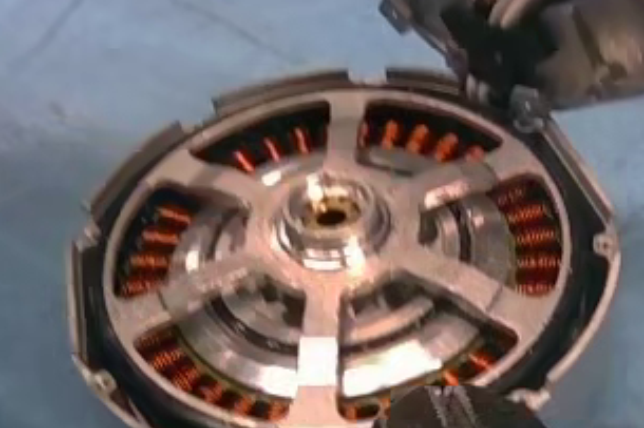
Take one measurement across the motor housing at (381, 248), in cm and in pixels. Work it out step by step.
Real size ~ 9.1 cm
Edge pixels: (112, 413), (565, 137)
Size in pixels = sqrt((565 - 112)**2 + (413 - 137)**2) = 530 px
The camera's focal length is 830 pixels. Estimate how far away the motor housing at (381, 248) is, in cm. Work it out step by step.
Depth = focal length * real size / size in pixels = 830 * 9.1 / 530 = 14.3 cm
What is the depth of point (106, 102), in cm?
22.5
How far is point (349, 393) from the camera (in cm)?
12.9
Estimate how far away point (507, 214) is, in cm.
14.5
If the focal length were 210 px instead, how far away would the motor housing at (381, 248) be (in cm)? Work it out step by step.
Depth = focal length * real size / size in pixels = 210 * 9.1 / 530 = 3.6 cm
